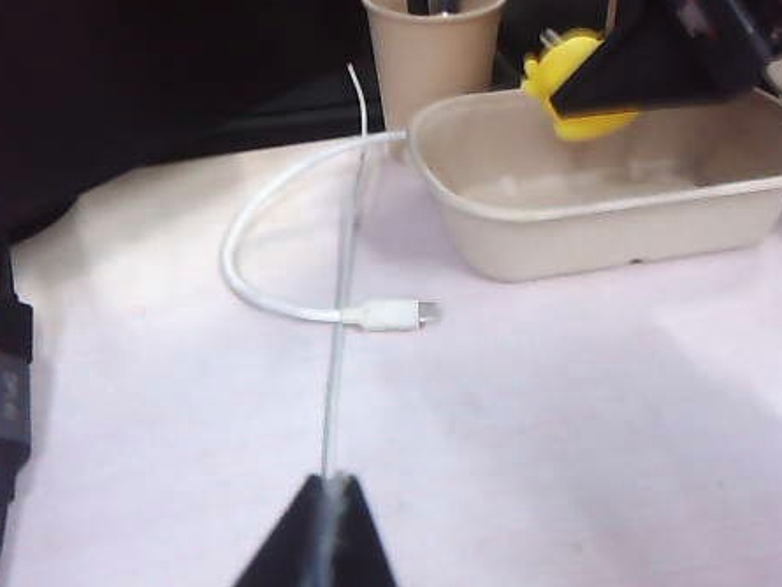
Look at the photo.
In gripper-forward terms, how far away is the beige pen cup at <434, 43> from the tips? about 31.0 centimetres
Give the lateral move that would center the gripper on the beige pen cup at <434, 43>. right: 1.7 centimetres
